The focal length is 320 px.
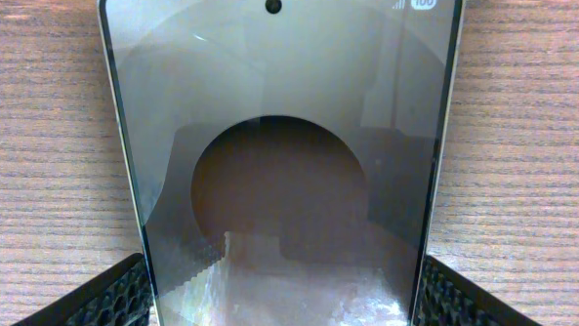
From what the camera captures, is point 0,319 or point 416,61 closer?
point 416,61

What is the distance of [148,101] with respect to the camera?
80 mm

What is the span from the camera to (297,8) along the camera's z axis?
7.3 centimetres

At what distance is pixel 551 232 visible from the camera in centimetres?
10.5

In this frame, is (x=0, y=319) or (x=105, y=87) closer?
(x=105, y=87)

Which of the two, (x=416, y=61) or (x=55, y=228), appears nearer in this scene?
(x=416, y=61)

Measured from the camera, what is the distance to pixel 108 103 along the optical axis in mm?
92

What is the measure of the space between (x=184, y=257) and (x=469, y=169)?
9.1cm

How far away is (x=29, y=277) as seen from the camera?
108mm

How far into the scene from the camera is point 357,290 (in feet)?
0.320

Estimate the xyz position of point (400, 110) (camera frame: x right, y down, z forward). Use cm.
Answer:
(2.9, -1.3, 8.2)

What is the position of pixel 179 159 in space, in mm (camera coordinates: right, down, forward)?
(-30, -1, 85)

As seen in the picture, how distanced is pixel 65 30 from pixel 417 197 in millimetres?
109

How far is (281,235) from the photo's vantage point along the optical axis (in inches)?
3.63

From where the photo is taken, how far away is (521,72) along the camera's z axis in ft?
0.298

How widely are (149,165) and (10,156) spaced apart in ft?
0.163

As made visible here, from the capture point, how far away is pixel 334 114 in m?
0.082

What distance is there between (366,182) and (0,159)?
0.112m

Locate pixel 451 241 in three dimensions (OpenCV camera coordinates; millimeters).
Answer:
(54, 26, 106)

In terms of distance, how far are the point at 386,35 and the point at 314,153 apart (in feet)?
0.111

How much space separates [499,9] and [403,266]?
77 mm
